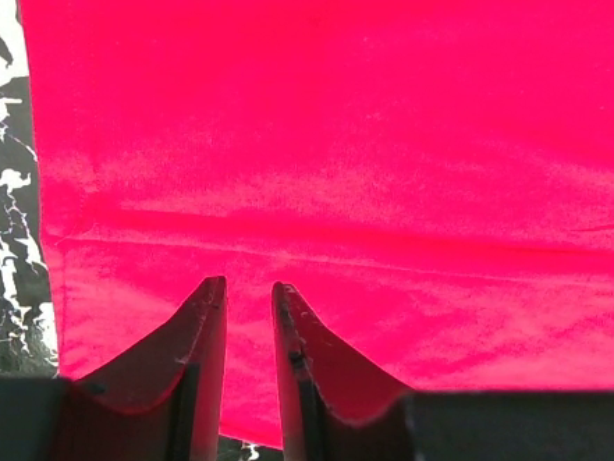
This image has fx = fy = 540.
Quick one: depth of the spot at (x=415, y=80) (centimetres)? 18.5
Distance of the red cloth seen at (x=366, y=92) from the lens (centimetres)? 18.8
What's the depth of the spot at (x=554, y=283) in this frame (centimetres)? 23.9
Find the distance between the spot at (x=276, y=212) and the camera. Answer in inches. 8.6
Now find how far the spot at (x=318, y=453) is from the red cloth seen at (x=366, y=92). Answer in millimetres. 145
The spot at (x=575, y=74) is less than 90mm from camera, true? No
